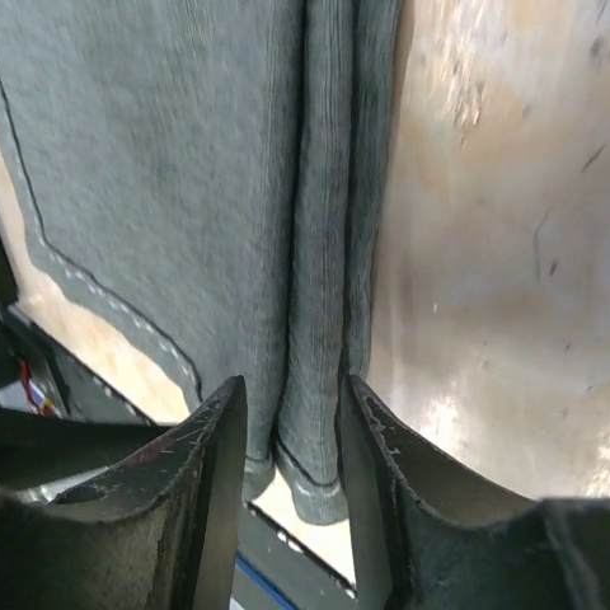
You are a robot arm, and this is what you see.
> Robot self-check: advance 40 mm in gripper direction; still short of the cloth at (191,111)? Return a boolean.
true
> The cloth at (191,111): left or right of the hand?
left
